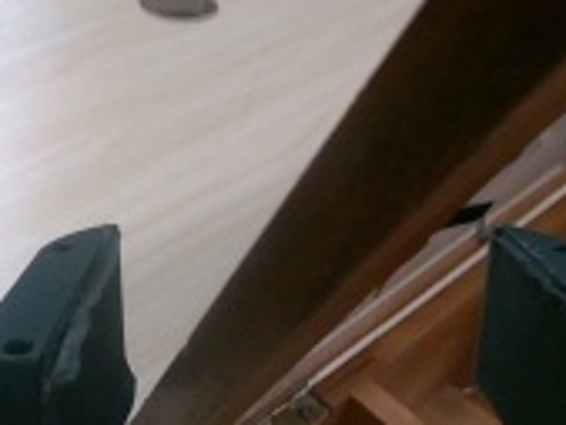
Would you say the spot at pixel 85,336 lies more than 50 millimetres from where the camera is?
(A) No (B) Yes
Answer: (B) Yes
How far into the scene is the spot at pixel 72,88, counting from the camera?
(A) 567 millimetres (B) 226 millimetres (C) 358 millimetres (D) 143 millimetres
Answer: (C) 358 millimetres
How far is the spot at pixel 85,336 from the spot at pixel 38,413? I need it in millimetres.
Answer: 12 millimetres.
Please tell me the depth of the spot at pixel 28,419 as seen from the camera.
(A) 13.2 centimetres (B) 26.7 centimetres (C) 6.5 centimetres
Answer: (C) 6.5 centimetres
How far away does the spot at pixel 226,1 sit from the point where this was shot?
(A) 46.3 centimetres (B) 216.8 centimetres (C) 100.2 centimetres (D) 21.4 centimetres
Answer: (A) 46.3 centimetres
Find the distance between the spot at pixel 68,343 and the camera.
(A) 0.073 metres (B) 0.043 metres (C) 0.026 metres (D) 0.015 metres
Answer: (A) 0.073 metres
